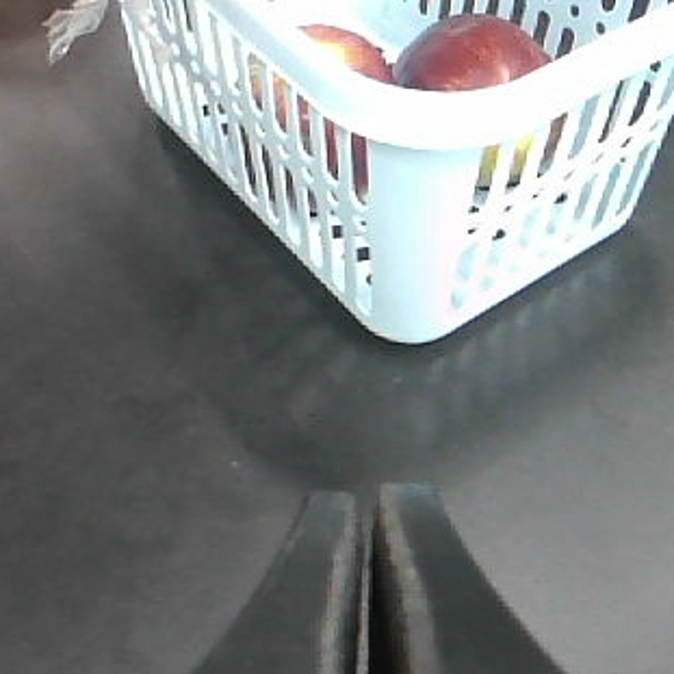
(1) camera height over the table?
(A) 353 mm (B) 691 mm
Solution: (A) 353 mm
